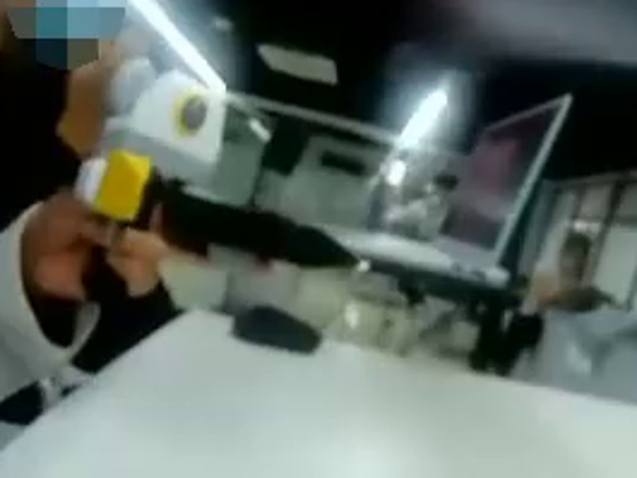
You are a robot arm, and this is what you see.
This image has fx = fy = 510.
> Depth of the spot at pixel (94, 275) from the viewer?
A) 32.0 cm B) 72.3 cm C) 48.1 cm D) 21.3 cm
A) 32.0 cm
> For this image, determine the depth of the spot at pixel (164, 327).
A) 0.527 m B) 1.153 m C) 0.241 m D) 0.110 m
A) 0.527 m
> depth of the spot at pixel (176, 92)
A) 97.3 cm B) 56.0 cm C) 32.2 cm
C) 32.2 cm
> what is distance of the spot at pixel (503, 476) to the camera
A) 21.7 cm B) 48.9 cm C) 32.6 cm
C) 32.6 cm
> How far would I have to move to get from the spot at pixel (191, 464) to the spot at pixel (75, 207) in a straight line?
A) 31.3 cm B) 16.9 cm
B) 16.9 cm
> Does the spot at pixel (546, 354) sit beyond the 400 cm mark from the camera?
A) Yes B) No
B) No
